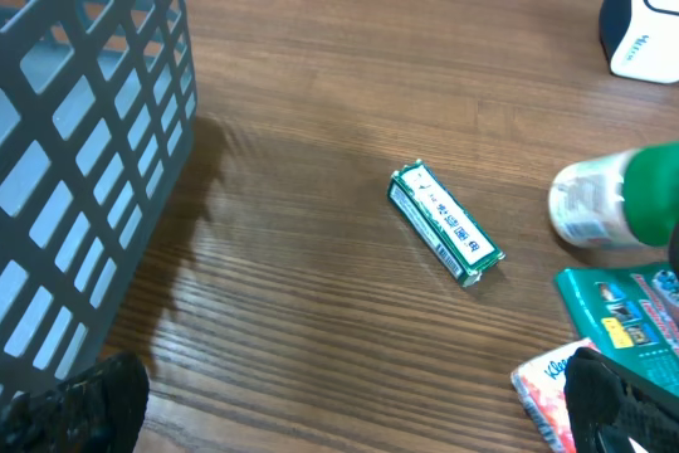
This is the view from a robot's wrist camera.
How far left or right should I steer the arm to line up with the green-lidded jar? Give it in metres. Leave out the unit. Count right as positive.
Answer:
+0.169
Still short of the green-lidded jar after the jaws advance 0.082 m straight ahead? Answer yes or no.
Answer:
yes
